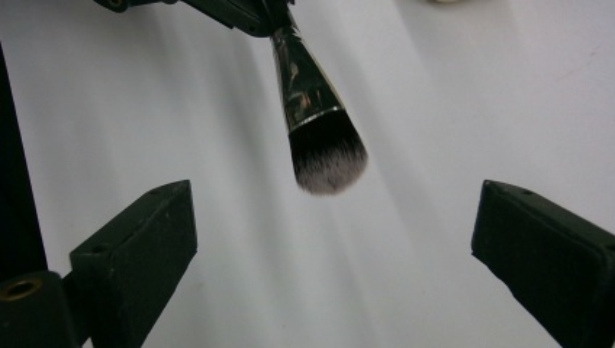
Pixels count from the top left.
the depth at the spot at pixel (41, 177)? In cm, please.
It's about 18 centimetres away.
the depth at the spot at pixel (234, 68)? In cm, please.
It's about 21 centimetres away.
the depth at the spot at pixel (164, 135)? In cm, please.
It's about 19 centimetres away.
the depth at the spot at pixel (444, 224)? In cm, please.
It's about 20 centimetres away.
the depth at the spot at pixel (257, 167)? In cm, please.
It's about 20 centimetres away.
